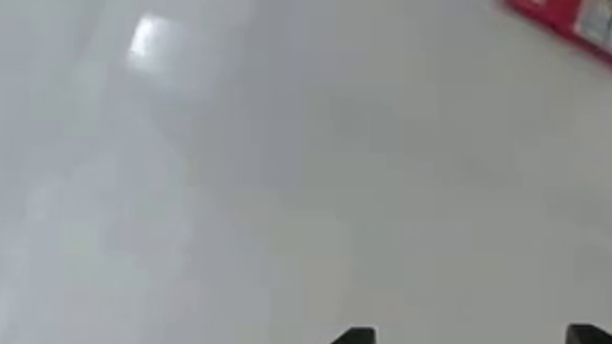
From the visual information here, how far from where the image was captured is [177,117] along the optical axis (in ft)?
1.199

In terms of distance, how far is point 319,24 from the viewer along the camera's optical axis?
1.339ft

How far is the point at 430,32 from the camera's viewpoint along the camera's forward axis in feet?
1.407

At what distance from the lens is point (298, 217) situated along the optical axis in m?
0.364

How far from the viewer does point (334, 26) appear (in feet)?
1.347

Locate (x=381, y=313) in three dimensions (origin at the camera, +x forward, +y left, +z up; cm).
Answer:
(35.7, -4.0, -7.5)

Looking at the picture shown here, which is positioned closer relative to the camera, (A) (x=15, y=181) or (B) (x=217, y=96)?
(A) (x=15, y=181)

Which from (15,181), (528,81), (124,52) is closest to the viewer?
(15,181)

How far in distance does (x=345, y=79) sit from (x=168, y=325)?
16.8 centimetres

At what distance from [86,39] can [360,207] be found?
161mm

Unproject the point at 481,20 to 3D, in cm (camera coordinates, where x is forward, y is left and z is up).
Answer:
(44.4, -11.4, 9.8)

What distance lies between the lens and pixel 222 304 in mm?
337

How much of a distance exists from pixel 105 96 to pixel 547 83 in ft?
0.882

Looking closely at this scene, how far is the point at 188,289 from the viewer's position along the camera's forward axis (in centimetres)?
33.6

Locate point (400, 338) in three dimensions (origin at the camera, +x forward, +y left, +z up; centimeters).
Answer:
(35.5, -5.0, -8.8)

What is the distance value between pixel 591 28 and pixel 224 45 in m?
0.246

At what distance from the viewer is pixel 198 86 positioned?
37.4cm

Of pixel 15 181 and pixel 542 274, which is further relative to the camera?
pixel 542 274

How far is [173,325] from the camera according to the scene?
328 millimetres

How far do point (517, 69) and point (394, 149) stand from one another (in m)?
0.112

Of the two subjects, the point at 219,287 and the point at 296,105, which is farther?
the point at 296,105

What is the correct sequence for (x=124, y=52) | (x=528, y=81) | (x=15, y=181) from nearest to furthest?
1. (x=15, y=181)
2. (x=124, y=52)
3. (x=528, y=81)

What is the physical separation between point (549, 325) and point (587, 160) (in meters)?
0.118
